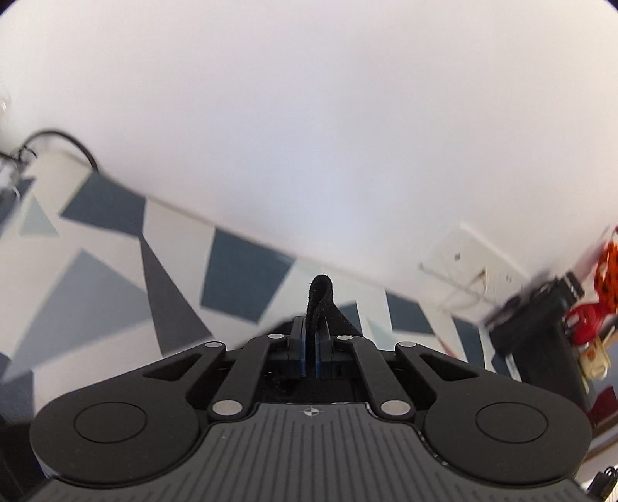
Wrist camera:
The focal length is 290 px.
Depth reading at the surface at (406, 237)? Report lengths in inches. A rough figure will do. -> about 16 inches
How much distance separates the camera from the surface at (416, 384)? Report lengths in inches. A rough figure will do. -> about 3 inches
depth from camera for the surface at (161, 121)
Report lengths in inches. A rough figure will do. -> about 10 inches
